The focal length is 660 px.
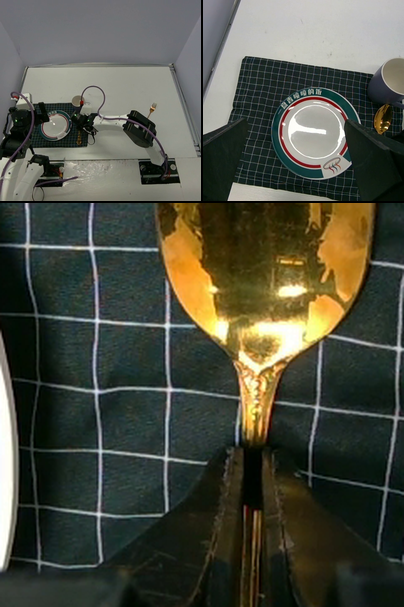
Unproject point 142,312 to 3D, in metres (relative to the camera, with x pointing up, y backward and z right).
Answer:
(0.020, -0.145, -0.013)

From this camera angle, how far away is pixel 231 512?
11.2 cm

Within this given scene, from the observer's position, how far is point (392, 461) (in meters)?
0.138

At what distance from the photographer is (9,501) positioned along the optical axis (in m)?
0.152

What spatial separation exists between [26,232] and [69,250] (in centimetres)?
1.1

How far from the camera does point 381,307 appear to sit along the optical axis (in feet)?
0.417

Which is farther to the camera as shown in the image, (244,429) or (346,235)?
(244,429)

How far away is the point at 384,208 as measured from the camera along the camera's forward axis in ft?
0.397

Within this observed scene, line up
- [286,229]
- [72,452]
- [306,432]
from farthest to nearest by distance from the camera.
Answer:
[72,452] → [306,432] → [286,229]

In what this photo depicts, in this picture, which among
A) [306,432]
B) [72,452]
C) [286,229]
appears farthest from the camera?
[72,452]

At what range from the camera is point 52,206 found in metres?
0.144

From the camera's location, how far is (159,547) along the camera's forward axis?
0.296 ft

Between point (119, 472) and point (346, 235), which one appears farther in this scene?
point (119, 472)

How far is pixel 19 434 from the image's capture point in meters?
0.165

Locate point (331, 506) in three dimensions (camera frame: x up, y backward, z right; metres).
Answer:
(-0.022, -0.146, 0.029)

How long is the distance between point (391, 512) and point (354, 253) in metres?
0.057

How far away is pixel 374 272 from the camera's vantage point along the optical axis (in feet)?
0.411

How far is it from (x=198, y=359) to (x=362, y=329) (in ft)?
0.121

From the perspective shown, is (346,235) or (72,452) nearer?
(346,235)

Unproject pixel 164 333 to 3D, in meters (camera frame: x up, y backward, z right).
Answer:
(0.016, -0.145, -0.008)

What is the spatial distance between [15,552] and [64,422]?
0.042 meters

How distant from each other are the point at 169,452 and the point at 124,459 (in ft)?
0.040
